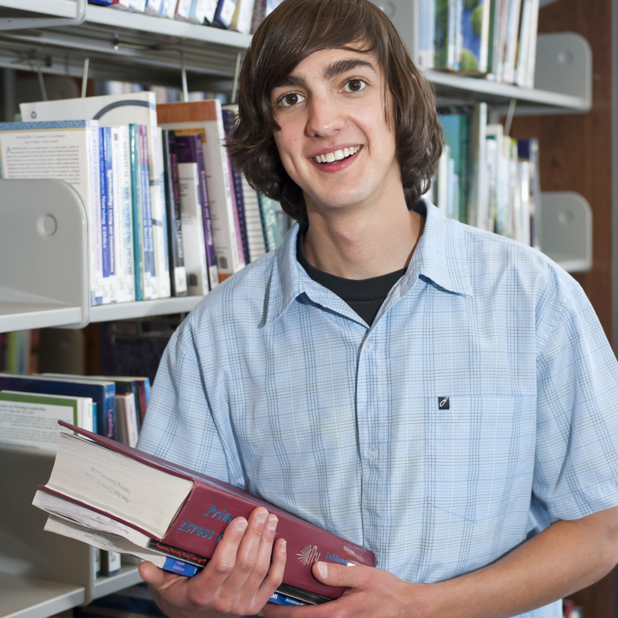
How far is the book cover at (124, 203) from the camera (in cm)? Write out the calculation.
Edges: (119, 126), (126, 301)
Actual size ≈ 28.8 cm
Size in the image = sqrt((126 - 119)^2 + (301 - 126)^2) = 175 px
Focal length ≈ 820 px
Distance from the camera = focal length * actual size / size in the image = 820 * 28.8 / 175 = 134.9 cm
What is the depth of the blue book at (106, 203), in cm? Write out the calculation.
Edges: (105, 128), (109, 302)
Actual size ≈ 28.2 cm
Size in the image = sqrt((109 - 105)^2 + (302 - 128)^2) = 174 px
Distance from the camera = focal length * actual size / size in the image = 820 * 28.2 / 174 = 132.9 cm
